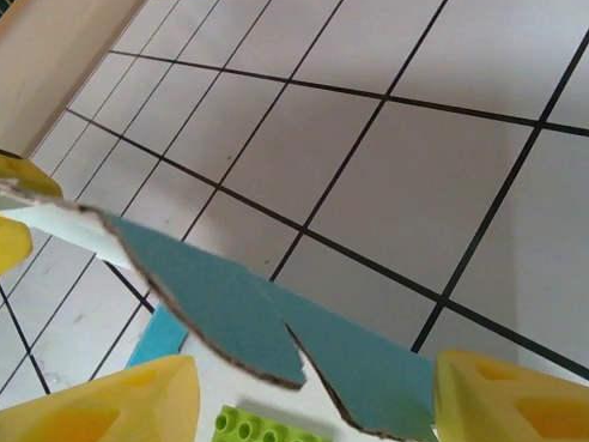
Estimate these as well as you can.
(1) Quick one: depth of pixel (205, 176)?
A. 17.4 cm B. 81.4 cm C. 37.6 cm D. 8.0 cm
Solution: C. 37.6 cm
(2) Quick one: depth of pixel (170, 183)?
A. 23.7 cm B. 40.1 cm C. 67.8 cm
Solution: B. 40.1 cm
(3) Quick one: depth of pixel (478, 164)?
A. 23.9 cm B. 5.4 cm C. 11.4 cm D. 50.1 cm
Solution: A. 23.9 cm
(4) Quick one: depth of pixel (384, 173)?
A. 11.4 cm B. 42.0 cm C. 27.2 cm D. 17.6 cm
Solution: C. 27.2 cm
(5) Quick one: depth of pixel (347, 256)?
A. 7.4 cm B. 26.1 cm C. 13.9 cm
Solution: B. 26.1 cm
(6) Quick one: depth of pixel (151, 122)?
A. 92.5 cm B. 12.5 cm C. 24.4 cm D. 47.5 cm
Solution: D. 47.5 cm
